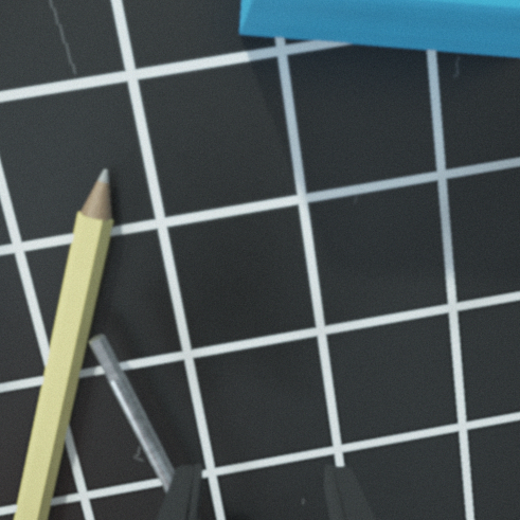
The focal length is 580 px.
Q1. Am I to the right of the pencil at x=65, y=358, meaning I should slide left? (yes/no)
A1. yes

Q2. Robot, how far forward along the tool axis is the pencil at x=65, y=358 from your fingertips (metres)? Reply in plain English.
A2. Only counting the approach direction, the pencil at x=65, y=358 is forward of the fingertip plane by 0.014 metres.

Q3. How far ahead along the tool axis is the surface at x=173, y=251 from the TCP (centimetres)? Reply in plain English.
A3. Looking down the gripper's axis, the fingertips are behind the surface at x=173, y=251 by 2.3 centimetres.

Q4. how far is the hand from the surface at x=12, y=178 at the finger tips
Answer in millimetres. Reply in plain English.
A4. The surface at x=12, y=178 lies roughly 83 millimetres from the fingertips.

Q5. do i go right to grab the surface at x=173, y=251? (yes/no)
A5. no

